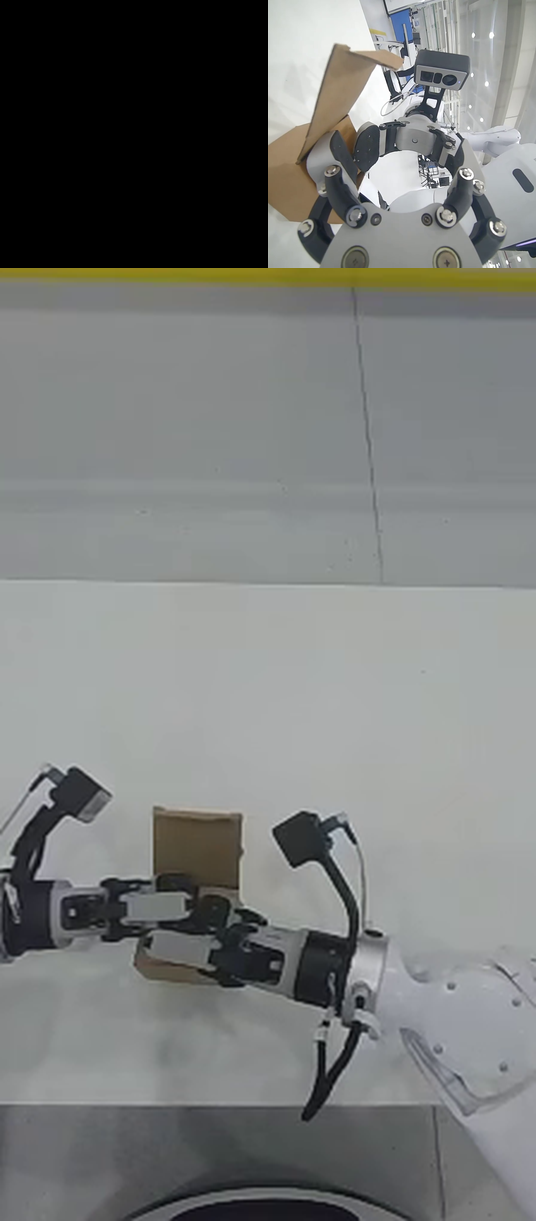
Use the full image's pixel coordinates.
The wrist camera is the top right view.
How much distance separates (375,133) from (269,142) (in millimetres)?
115

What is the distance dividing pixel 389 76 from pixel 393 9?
11.363 feet

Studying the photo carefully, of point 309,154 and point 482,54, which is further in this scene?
point 482,54

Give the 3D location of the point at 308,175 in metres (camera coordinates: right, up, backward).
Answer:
(-0.069, -0.031, -0.087)

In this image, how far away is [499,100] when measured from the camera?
206.47 inches

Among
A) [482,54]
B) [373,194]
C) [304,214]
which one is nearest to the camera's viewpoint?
[304,214]

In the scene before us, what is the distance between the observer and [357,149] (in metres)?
0.131

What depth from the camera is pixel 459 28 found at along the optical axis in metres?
4.750

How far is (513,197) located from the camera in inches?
11.14

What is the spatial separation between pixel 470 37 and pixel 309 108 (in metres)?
6.969

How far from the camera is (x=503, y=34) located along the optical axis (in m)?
3.688

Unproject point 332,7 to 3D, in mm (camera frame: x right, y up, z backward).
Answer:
(-172, 310, -269)

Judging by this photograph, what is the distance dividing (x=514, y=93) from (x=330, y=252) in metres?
6.265

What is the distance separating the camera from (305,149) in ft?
0.267

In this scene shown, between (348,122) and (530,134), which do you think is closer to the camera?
(348,122)

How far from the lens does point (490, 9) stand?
3.638 meters

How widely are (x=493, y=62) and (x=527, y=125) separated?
9.259ft

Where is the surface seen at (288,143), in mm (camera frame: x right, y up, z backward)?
(-107, -9, -109)

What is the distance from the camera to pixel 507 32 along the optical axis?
3.639 meters

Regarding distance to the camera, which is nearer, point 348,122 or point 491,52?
point 348,122

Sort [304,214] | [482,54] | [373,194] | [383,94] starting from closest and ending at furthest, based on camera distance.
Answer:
[304,214] < [383,94] < [373,194] < [482,54]

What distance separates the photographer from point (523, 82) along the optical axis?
3.961 m

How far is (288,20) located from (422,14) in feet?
22.352
